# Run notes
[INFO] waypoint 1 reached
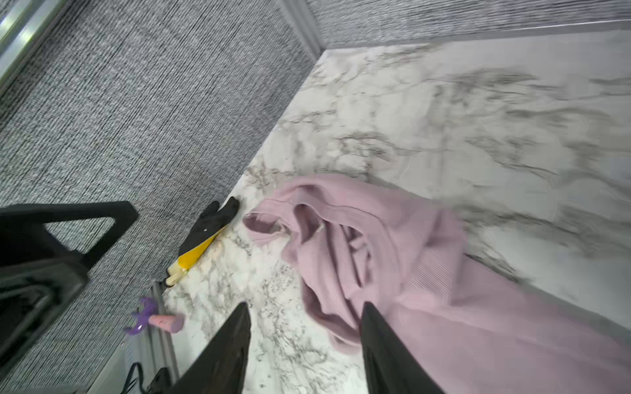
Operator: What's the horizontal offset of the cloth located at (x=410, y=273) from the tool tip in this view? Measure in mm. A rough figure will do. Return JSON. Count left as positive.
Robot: {"left_mm": -101}
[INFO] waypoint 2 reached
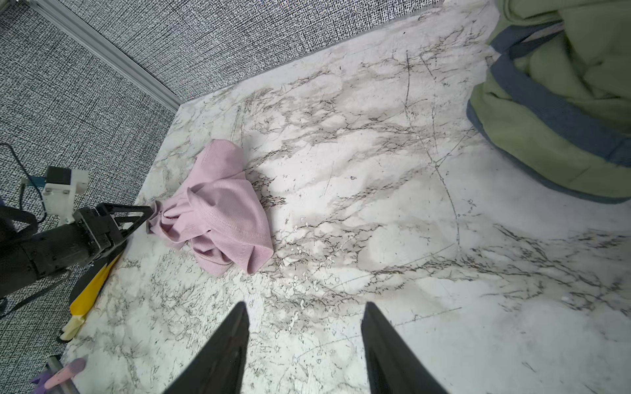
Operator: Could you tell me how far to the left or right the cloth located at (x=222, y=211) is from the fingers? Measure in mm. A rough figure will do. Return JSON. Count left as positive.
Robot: {"left_mm": 115}
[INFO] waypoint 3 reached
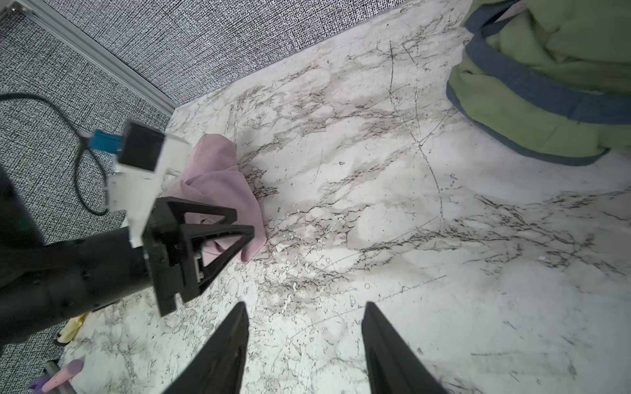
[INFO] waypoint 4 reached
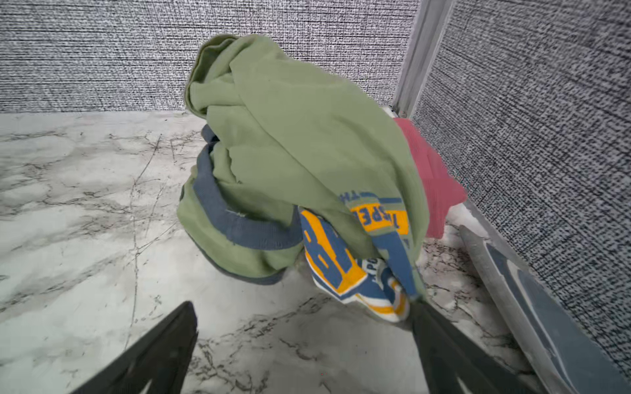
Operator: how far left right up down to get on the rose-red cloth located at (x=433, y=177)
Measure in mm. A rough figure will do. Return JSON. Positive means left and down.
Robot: {"left_mm": -114, "down_mm": -9}
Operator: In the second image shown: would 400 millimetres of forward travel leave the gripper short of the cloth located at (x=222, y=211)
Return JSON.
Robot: {"value": false}
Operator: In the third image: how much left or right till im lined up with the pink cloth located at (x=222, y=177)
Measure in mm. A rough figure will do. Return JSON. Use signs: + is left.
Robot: {"left_mm": 131}
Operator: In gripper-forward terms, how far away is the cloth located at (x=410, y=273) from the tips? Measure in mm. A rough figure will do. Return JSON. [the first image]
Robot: {"value_mm": 91}
